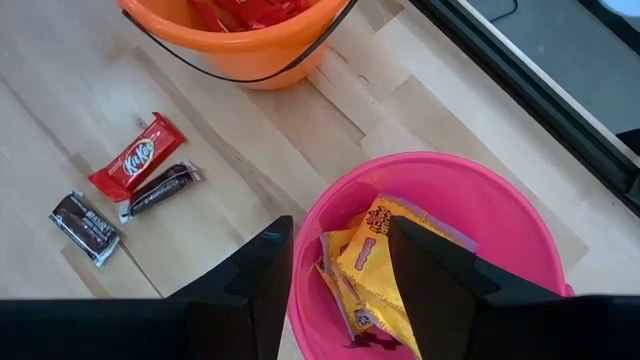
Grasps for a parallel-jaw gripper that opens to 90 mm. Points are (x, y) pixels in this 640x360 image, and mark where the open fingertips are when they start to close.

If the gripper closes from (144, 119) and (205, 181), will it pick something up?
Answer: Yes

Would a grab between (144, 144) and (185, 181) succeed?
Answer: No

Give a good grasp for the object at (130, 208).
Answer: [[123, 144], [176, 204]]

